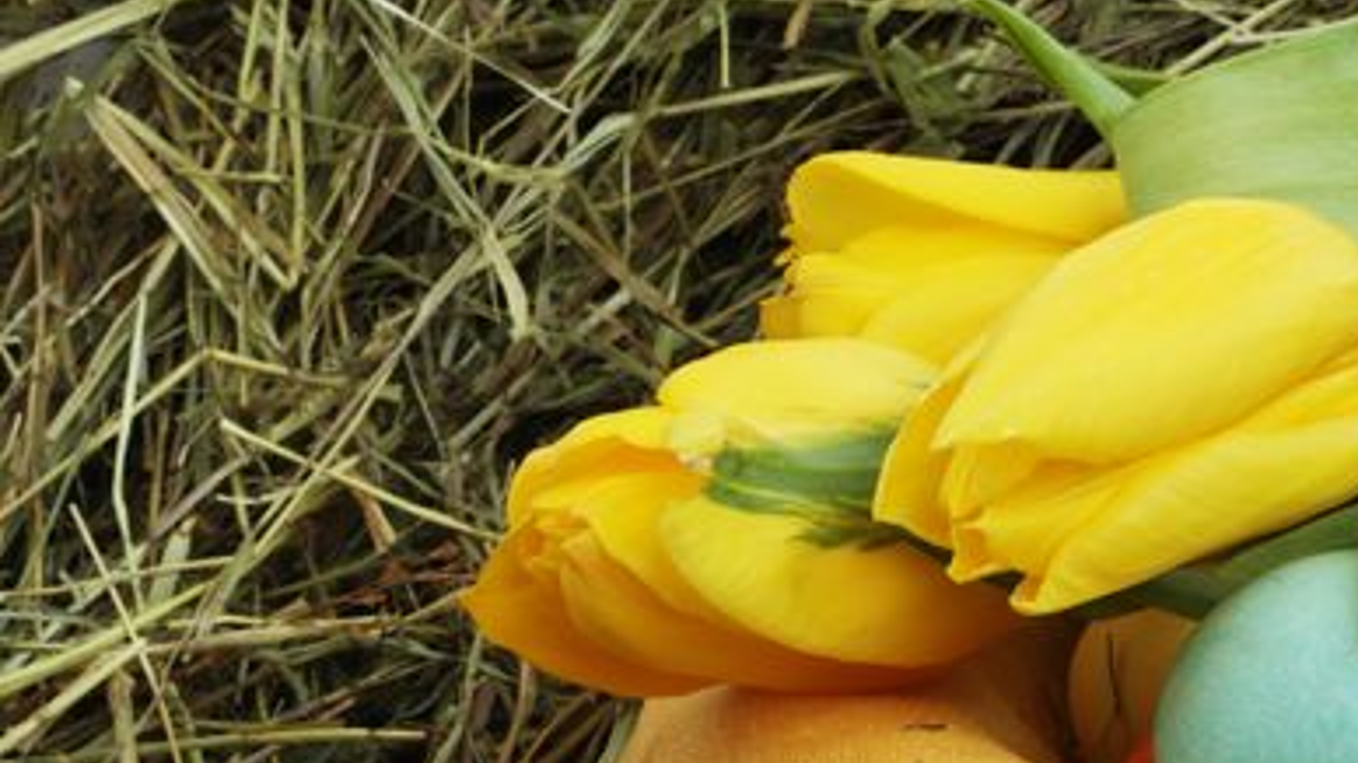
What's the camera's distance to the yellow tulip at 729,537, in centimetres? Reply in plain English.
The yellow tulip at 729,537 lies at roughly 59.7 centimetres from the camera.

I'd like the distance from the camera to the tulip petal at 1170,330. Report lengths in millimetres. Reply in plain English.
The estimated depth of the tulip petal at 1170,330 from the camera is 588 millimetres.

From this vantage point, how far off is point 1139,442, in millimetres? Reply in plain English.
In this image, the depth of point 1139,442 is roughly 587 millimetres.

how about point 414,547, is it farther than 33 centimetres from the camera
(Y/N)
Y.

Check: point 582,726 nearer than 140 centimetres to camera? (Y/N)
Y.

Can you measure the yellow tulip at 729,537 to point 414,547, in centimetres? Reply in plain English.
Measured point to point, the yellow tulip at 729,537 and point 414,547 are 14.7 centimetres apart.

